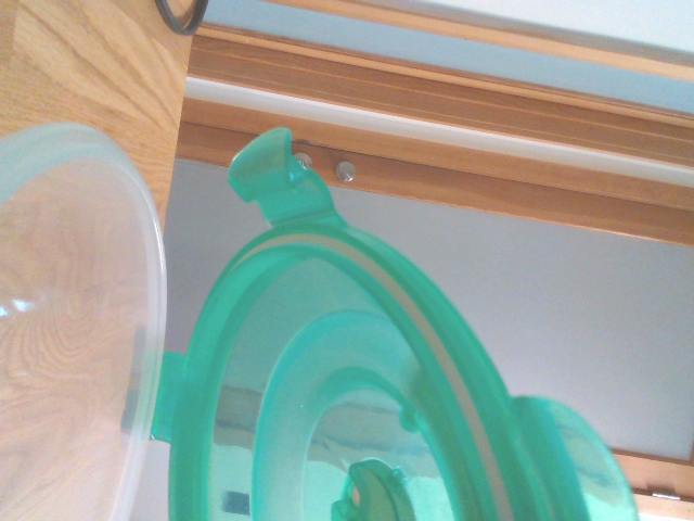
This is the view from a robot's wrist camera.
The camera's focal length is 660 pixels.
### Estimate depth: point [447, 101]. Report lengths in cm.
173.9 cm

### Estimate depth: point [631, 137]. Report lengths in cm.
178.2 cm

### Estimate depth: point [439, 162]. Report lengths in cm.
200.2 cm

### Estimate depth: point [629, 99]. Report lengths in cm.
172.5 cm

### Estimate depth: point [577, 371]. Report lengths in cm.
210.3 cm

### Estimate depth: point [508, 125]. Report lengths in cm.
175.7 cm

